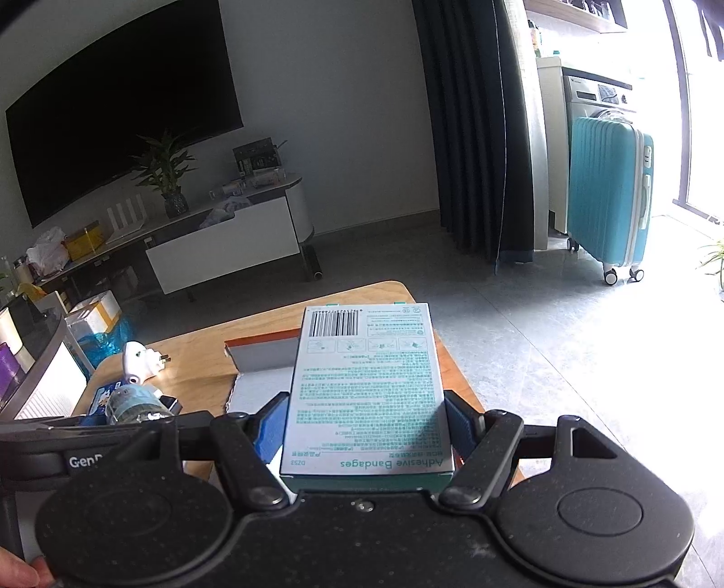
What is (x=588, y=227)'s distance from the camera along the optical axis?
1080 millimetres

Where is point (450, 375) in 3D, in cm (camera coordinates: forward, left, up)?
(32.3, -8.3, -5.7)

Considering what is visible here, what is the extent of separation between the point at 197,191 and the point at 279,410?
1.538 meters

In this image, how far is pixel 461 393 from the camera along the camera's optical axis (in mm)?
303

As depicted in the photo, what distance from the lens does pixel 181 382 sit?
38.8 cm

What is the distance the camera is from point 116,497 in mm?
45

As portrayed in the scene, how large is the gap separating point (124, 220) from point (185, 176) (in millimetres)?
370

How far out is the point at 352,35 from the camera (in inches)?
43.30

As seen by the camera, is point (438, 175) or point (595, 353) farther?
point (438, 175)

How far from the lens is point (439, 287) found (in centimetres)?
117.8

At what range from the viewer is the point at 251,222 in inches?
43.02

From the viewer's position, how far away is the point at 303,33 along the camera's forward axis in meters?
1.059

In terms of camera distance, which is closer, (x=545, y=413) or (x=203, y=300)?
(x=545, y=413)

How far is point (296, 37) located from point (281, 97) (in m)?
0.303

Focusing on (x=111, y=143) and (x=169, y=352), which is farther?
(x=111, y=143)

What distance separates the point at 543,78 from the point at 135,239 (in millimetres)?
1862

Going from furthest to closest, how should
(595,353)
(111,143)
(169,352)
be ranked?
(111,143)
(595,353)
(169,352)

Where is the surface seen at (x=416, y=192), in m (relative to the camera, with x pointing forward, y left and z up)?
(1.574, -0.247, 0.620)

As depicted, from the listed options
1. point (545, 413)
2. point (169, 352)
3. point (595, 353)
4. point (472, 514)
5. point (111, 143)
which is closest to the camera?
point (472, 514)

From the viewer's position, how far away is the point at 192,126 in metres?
1.124

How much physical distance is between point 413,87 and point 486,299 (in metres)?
1.022

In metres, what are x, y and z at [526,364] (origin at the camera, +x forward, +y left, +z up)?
(0.807, -0.415, -0.122)

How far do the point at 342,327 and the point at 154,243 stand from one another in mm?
1309
